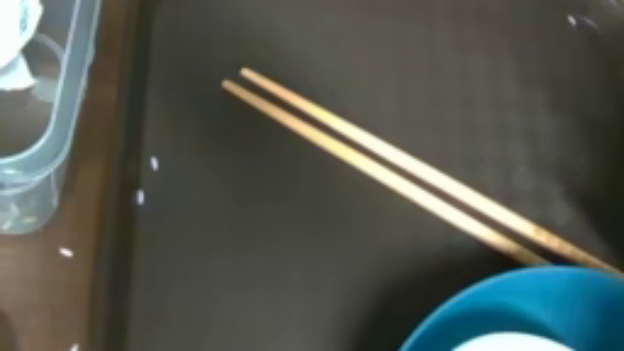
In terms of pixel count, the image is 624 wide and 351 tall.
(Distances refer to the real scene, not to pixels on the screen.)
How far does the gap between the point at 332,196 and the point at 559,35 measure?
0.587 feet

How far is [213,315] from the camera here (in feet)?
1.172

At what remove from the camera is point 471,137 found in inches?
16.65

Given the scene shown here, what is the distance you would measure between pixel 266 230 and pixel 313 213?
0.081 ft

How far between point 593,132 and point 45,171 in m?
0.302

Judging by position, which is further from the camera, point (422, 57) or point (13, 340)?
point (422, 57)

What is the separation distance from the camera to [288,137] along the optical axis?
0.398m

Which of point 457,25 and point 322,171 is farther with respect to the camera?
point 457,25

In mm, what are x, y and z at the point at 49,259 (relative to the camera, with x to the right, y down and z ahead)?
(-117, 37, 351)

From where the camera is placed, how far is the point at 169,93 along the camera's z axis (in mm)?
393

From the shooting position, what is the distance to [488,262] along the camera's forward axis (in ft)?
1.302

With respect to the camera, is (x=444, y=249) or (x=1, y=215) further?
(x=444, y=249)

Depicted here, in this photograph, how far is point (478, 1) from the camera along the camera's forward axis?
1.514 feet

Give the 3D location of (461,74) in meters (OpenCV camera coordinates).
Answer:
(0.082, -0.056, 0.438)

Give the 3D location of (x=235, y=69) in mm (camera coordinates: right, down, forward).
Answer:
(-40, -55, 407)

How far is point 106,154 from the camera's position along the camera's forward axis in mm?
373

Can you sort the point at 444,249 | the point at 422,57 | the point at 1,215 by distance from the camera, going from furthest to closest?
the point at 422,57 > the point at 444,249 > the point at 1,215

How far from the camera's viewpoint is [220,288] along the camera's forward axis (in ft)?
1.190

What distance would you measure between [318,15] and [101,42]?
0.118 m

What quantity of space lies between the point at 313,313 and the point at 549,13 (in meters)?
0.235

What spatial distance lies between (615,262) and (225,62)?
0.737ft

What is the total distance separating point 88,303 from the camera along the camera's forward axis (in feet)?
1.141

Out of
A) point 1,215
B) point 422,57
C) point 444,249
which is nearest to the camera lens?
point 1,215
